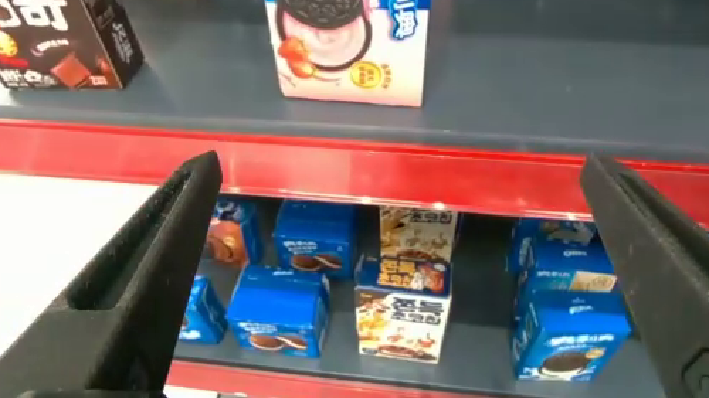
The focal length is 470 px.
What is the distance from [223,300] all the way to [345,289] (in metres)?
0.175

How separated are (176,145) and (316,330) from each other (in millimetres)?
349

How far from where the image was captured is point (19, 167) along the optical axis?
342mm

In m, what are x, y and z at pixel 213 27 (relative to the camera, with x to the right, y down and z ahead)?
(-0.119, -0.147, 0.396)

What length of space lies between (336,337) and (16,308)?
1.034 metres

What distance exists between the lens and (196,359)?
619 mm

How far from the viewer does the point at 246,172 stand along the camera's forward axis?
1.029 ft

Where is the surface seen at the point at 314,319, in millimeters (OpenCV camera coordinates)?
(-47, 148, 571)

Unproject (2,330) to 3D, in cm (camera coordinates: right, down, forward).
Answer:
(-88.4, 33.2, 117.8)

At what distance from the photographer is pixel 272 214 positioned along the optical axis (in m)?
0.719

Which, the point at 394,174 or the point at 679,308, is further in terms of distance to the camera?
the point at 394,174

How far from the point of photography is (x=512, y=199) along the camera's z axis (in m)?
0.287

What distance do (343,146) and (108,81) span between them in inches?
7.20

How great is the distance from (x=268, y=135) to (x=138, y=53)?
0.141m

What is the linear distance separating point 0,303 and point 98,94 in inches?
47.43

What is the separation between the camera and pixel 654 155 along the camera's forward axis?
0.890 feet

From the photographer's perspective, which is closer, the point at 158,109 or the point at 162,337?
the point at 162,337

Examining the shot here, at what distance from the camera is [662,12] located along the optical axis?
1.238ft

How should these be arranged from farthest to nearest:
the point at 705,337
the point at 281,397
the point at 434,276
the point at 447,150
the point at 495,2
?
the point at 281,397 → the point at 434,276 → the point at 495,2 → the point at 447,150 → the point at 705,337

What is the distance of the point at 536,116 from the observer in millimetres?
296

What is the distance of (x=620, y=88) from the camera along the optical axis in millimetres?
311

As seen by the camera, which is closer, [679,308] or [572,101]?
[679,308]

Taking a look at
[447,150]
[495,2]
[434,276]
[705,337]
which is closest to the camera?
[705,337]
